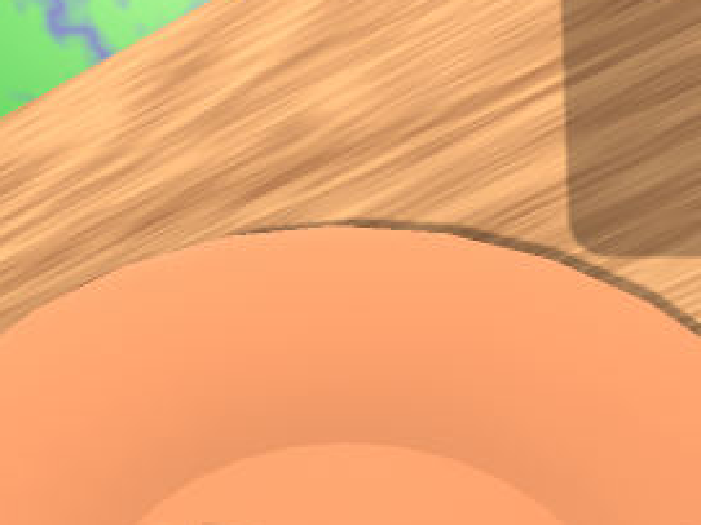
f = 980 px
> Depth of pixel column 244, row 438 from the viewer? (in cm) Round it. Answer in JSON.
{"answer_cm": 18}
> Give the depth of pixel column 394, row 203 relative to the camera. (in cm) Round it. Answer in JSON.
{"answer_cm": 17}
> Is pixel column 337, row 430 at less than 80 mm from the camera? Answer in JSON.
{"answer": false}
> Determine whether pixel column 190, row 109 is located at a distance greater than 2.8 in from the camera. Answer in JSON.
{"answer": true}
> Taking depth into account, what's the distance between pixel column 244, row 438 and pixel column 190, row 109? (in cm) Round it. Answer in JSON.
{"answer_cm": 6}
